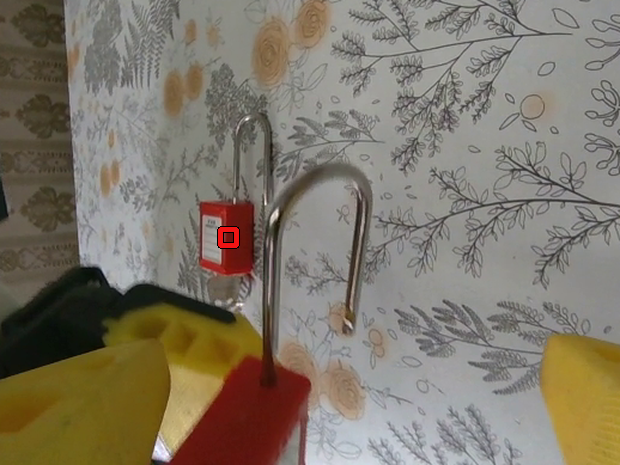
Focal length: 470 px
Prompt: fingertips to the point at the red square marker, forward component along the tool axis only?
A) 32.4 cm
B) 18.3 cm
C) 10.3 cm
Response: B

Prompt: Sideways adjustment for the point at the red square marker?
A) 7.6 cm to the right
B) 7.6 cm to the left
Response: B

